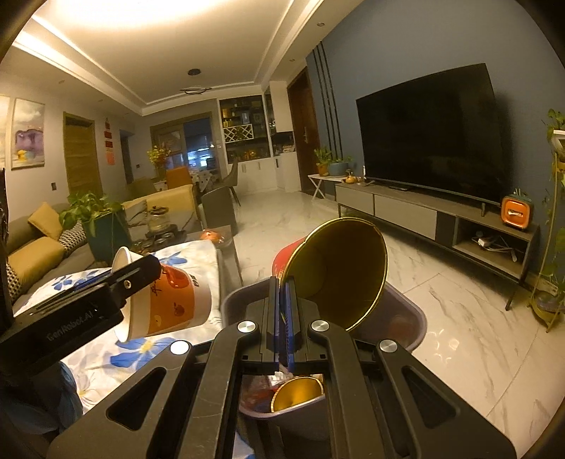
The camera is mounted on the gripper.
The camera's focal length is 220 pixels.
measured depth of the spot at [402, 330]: 0.7 feet
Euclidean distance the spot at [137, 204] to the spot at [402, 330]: 7.5 feet
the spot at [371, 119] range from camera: 5.5 feet
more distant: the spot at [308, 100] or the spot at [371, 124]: the spot at [308, 100]
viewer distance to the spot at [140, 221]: 5.7 feet
